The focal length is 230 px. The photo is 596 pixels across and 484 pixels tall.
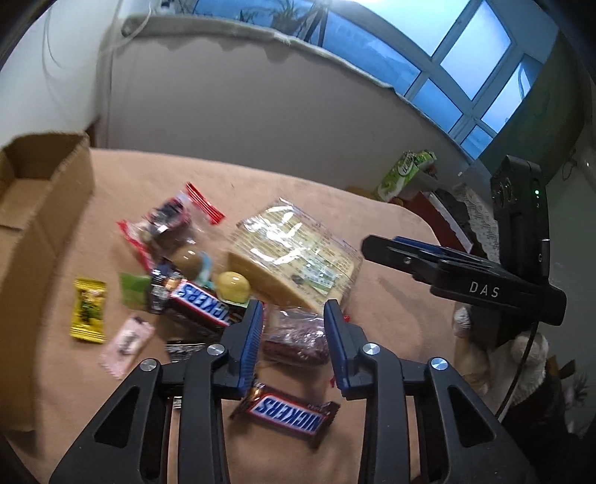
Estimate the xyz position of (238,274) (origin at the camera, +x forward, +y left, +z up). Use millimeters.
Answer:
(171, 42, -21)

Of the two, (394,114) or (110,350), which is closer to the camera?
(110,350)

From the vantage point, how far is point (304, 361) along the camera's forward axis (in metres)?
0.147

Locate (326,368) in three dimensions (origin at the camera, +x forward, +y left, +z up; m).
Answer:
(0.176, -0.028, -0.103)

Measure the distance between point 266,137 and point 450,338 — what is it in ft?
2.329

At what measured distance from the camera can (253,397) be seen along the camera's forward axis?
12.3 cm

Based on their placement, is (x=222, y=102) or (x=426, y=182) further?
(x=426, y=182)

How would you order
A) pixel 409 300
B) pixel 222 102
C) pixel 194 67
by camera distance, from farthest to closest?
1. pixel 222 102
2. pixel 194 67
3. pixel 409 300

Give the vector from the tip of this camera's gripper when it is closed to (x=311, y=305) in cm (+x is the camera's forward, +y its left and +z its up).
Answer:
(4.5, -1.4, -1.0)

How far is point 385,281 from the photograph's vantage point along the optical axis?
276 mm

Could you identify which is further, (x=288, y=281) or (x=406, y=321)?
(x=406, y=321)

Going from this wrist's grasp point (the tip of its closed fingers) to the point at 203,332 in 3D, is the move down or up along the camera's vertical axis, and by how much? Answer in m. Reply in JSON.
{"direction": "down", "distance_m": 0.024}

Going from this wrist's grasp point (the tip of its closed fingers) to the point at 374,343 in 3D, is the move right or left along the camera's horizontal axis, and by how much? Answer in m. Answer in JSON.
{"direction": "right", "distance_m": 0.031}

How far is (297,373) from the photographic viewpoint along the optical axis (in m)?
0.165

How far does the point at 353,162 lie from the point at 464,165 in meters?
0.678

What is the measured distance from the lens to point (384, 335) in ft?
0.732

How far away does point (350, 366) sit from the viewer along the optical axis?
72mm

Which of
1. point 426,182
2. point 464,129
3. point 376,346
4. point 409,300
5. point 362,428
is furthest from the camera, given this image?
point 464,129

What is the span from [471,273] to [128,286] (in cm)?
22.7

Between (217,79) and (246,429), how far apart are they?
0.711 m

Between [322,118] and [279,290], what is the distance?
2.156ft

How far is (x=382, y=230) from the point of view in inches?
13.48

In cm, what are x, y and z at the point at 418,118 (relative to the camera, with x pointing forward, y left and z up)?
(67.5, -47.2, 48.7)

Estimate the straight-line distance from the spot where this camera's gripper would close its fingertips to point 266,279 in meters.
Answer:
0.054

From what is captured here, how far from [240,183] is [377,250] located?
7.33 inches

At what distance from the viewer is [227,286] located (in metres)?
0.160

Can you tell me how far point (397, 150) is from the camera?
0.797 metres
